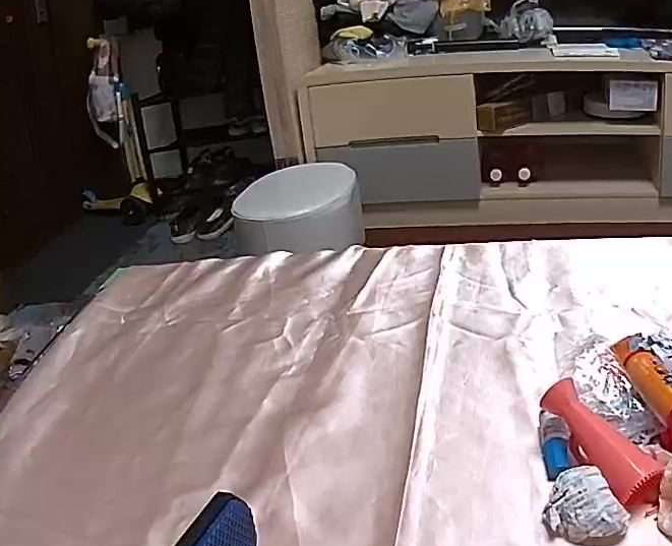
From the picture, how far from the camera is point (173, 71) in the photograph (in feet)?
6.955

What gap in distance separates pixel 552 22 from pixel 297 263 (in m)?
1.387

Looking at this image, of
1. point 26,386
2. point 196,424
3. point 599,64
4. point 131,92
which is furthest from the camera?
point 131,92

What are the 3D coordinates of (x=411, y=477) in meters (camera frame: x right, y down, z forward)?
(0.046, 0.134, 0.397)

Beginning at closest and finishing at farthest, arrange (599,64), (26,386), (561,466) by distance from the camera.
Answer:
(561,466) < (26,386) < (599,64)

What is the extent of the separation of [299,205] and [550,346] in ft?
3.271

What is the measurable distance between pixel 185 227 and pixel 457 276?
1.555m

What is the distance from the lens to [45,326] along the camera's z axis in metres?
1.607

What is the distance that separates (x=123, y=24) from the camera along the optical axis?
7.056 feet

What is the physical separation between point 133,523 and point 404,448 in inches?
8.07

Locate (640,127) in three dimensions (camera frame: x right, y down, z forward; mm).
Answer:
(801, -410, 1517)

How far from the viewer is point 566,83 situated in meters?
1.636

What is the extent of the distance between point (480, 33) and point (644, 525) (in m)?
1.727

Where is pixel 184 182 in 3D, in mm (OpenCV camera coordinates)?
(-571, -331, 2262)

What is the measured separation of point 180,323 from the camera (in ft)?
2.168

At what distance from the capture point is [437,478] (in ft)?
1.291

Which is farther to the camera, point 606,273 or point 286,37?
point 286,37

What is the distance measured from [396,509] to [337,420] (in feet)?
0.353

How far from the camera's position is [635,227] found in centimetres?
158.2

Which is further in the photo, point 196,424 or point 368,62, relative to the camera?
point 368,62

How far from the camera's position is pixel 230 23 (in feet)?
6.439

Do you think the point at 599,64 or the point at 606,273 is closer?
the point at 606,273

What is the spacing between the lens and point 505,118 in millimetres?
1628
